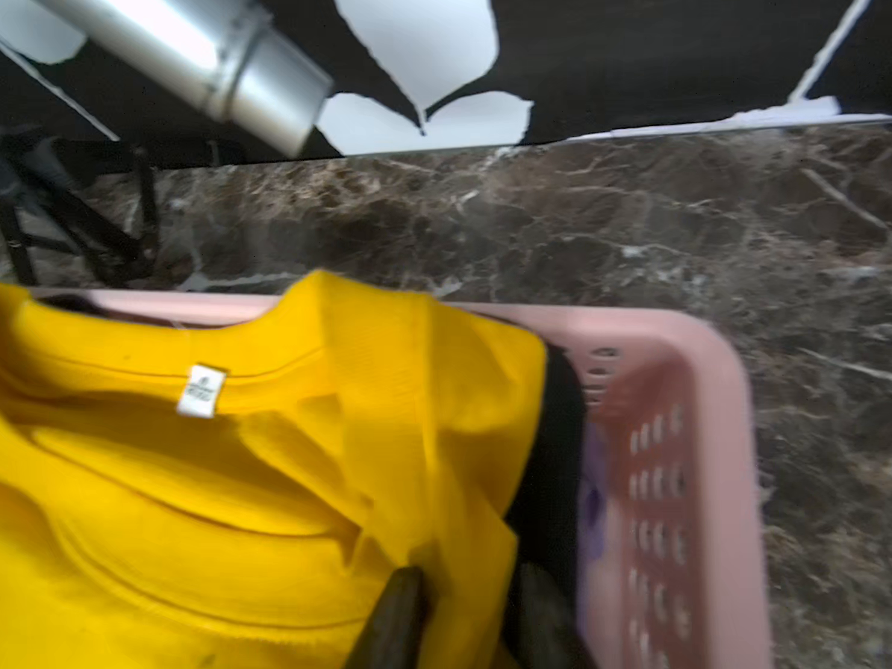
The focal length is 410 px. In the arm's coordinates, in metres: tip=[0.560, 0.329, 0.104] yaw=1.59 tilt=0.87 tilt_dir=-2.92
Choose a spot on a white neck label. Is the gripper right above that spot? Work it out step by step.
White neck label: at (200, 390)
Where the gripper would land: (466, 579)
Offset right in the image ≈ -0.097 m
Offset up in the image ≈ 0.051 m
Image right, in the arm's axes = (cos(yaw), sin(yaw)) = (cos(1.59), sin(1.59)) = (-0.019, 1.000)
Image up, in the arm's axes = (-sin(yaw), cos(yaw)) = (-1.000, -0.019)
Move = offset right × image right + offset up × image up = -0.097 × (-0.019, 1.000) + 0.051 × (-1.000, -0.019) = (-0.049, -0.098) m
Goal = tip + move = (0.560, 0.329) + (-0.049, -0.098) = (0.511, 0.231) m
Distance to move = √((-0.049)² + (-0.098)²) = 0.110 m
Lined up (within 0.02 m)? 0.110 ≥ 0.02, so no
